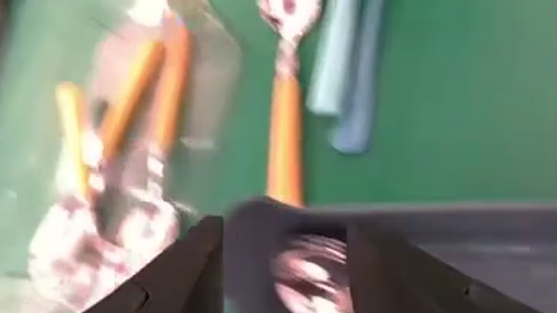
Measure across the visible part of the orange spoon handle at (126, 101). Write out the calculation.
True size ≈ 9.7 cm
Endpoints: (102, 152), (156, 40)
Size in the image = √((156 - 102)² + (152 - 40)²) = 124 px
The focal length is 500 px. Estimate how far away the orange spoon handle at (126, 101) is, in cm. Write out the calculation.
Depth = focal length · true size / size in the image = 500 · 9.7 / 124 = 39.1 cm
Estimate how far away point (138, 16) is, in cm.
42.0
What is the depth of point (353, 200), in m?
0.29
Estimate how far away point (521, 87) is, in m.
0.26
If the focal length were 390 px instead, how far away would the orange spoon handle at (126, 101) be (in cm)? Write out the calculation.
Depth = focal length · true size / size in the image = 390 · 9.7 / 124 = 30.5 cm
